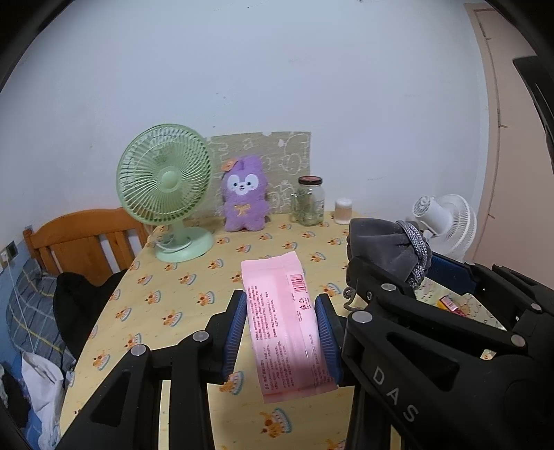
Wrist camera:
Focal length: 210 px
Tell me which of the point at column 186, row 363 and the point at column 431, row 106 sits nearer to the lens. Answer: The point at column 186, row 363.
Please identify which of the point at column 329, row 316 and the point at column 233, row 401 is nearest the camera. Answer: The point at column 329, row 316.
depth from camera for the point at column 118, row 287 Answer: 0.385 meters.
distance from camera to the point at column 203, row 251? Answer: 0.513 meters.
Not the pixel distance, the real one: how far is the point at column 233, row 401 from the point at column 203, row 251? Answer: 0.379 meters.
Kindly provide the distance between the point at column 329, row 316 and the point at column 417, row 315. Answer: 0.040 meters.
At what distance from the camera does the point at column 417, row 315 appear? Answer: 0.061 meters.
